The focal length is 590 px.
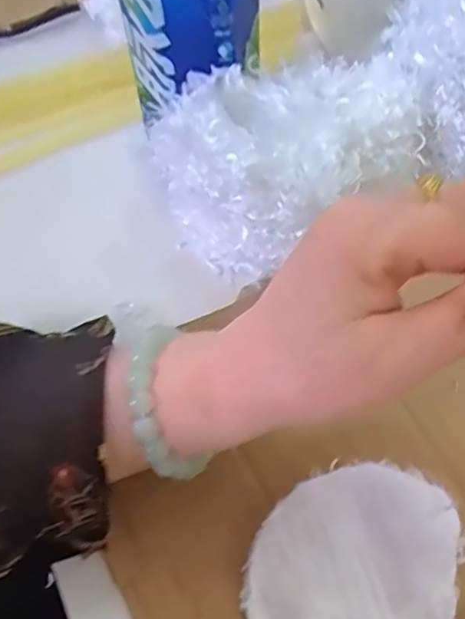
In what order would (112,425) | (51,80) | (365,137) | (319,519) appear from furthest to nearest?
(51,80) > (365,137) > (319,519) > (112,425)

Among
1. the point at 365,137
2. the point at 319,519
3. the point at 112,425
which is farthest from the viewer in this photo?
the point at 365,137

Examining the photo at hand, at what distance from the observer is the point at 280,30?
1.661 ft

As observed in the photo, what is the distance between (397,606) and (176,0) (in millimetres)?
296

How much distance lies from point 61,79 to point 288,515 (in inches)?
12.88

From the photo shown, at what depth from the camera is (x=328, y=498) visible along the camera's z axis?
24.8 centimetres

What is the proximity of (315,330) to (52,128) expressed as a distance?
0.31 metres

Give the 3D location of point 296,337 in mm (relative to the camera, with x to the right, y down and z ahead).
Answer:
(22, 10, 196)

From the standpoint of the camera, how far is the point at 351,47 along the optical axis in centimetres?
41.6

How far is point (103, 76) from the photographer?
43.2cm

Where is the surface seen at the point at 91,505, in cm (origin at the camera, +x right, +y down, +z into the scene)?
(-5.7, 8.0, 23.1)

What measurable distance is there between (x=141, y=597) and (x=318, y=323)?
0.15 meters

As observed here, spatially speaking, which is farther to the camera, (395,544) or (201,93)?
(201,93)

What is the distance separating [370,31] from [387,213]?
26.4cm

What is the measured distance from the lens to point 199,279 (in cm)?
36.9

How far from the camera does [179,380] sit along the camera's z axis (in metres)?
0.22

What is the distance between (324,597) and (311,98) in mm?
256

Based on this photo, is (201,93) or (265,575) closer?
(265,575)

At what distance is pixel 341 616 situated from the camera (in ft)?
0.72

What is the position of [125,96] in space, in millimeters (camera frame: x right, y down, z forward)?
(-68, -134, 434)

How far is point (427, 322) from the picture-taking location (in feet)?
0.59

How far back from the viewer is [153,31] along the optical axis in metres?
0.34
